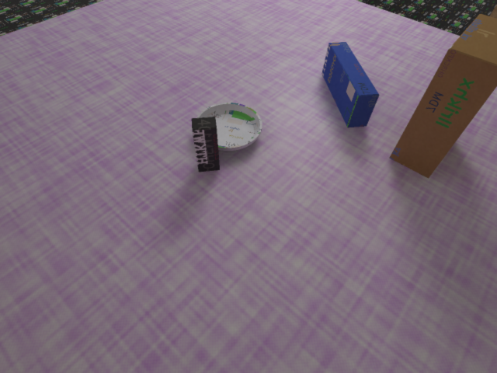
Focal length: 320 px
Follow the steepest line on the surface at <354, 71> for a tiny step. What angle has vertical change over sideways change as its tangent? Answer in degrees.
~0 degrees
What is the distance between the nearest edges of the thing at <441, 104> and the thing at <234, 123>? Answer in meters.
~0.128 meters
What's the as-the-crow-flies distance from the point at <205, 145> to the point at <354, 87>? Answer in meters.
~0.161 meters
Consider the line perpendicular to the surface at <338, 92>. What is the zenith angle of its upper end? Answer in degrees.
~90 degrees
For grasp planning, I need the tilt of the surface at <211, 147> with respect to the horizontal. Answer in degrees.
~90 degrees
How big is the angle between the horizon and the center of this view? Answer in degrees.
~52 degrees
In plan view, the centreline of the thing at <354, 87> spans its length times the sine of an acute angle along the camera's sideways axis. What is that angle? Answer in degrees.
~9 degrees
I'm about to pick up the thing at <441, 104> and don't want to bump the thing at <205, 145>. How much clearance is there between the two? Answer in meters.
~0.166 meters
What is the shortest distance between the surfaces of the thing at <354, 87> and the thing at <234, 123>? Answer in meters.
~0.092 meters
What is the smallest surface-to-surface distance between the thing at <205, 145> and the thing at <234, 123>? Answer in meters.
~0.004 meters
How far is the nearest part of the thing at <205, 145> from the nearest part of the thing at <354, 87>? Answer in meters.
~0.142 meters
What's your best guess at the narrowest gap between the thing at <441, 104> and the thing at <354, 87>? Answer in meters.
~0.039 meters
